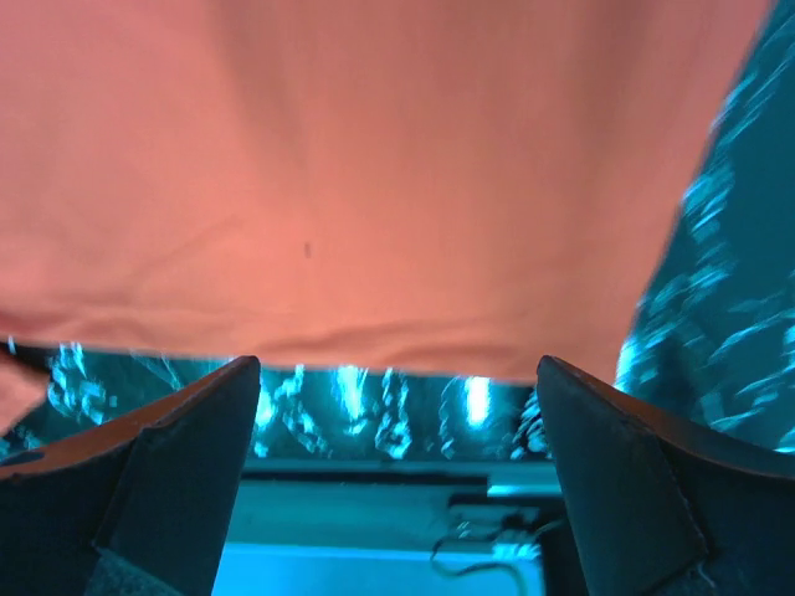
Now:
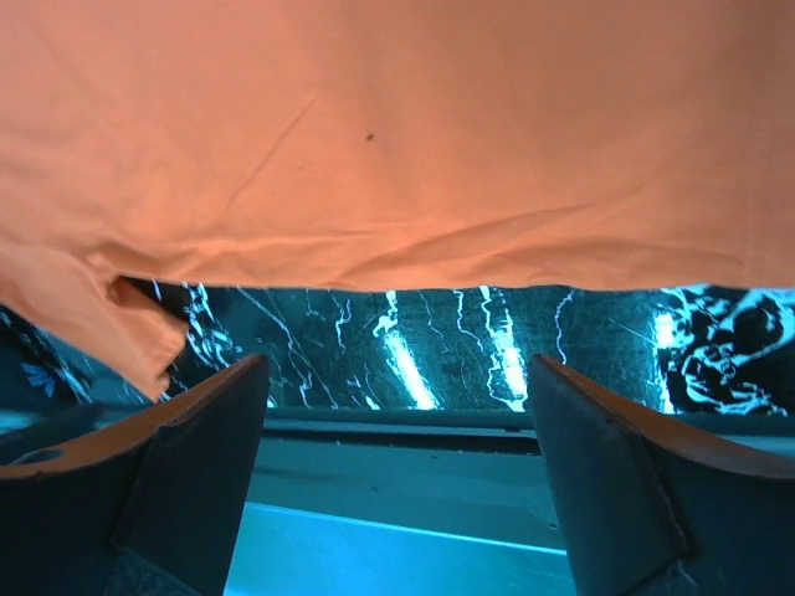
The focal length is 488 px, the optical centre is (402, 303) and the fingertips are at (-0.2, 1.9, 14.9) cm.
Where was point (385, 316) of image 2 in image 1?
[290, 383]
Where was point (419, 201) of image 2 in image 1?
[343, 302]
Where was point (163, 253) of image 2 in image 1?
[35, 313]
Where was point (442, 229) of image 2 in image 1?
[362, 323]
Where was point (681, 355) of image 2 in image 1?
[527, 422]
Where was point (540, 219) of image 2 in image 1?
[447, 325]
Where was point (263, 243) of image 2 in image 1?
[169, 315]
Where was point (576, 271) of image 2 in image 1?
[469, 364]
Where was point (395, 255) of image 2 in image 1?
[313, 339]
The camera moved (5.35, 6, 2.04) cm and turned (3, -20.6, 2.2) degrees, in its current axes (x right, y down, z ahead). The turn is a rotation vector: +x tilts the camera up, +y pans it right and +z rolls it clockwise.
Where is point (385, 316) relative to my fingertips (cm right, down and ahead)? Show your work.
Match in image 1: (290, 383)
Lens distortion: small
Without the rotation = (290, 383) rotated by (-3, 20.6, -2.2) degrees = (471, 409)
Shift in y = 409 - 316 = 93 px
Pixels from centre = 409 - 303 = 106 px
Depth = (focal length * move down - pixels from centre * move ahead) / shift = (488 * 6 - 106 * 2.04) / 93 = (2928 - 216.24) / 93 = 2711.76 / 93 = 29.2 cm
Right of the camera = (x - centre x) * depth / focal length = (385 - 402) * 29.2 / 488 = -1.0 cm
Down from the camera = (y - centre y) * depth / focal length = (316 - 303) * 29.2 / 488 = 0.8 cm
From the fingertips = (right, down, depth) - fingertips = (-1.0, 0.8, 29.2) - (-0.2, 1.9, 14.9) = (-0.8, -1.1, 14.3) cm
If I closed now, would that point be between the fingertips? no
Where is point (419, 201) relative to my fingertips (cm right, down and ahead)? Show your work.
Match in image 1: (343, 302)
Lens distortion: small
Without the rotation = (343, 302) rotated by (-3, 20.6, -2.2) degrees = (522, 327)
Shift in y = 327 - 201 = 126 px
Pixels from centre = 327 - 303 = 24 px
Depth = (focal length * move down - pixels from centre * move ahead) / shift = (488 * 6 - 24 * 2.04) / 126 = (2928 - 48.96) / 126 = 2879.04 / 126 = 22.8 cm
Right of the camera = (x - centre x) * depth / focal length = (419 - 402) * 22.8 / 488 = 0.8 cm
Down from the camera = (y - centre y) * depth / focal length = (201 - 303) * 22.8 / 488 = -4.8 cm
From the fingertips = (right, down, depth) - fingertips = (0.8, -4.8, 22.8) - (-0.2, 1.9, 14.9) = (1.0, -6.7, 7.9) cm
If I closed now, would that point be between the fingertips? no
